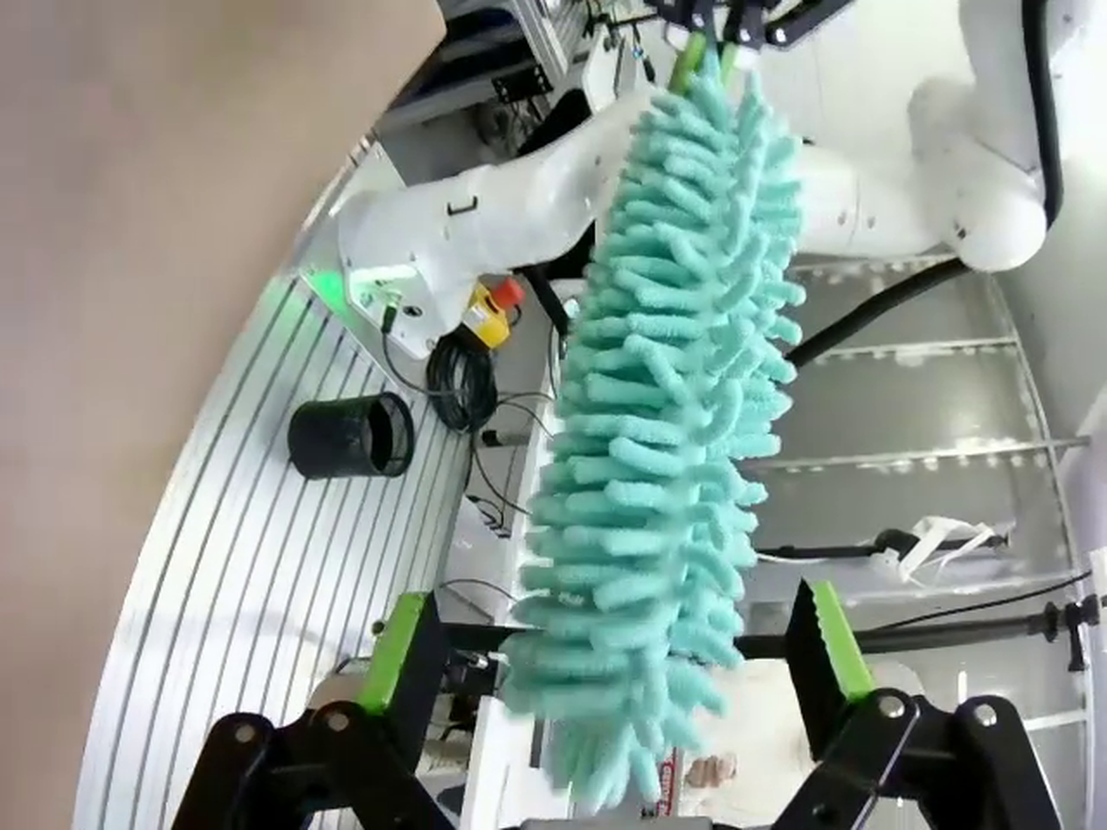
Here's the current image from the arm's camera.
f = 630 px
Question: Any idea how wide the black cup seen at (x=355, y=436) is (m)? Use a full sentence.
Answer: The breadth of the black cup seen at (x=355, y=436) is about 0.074 m.

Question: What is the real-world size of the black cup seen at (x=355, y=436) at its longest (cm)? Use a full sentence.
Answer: At its longest, the black cup seen at (x=355, y=436) measures roughly 12.6 cm.

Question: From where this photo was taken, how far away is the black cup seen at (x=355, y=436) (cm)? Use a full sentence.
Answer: The range from the camera to the black cup seen at (x=355, y=436) is 55.7 cm.

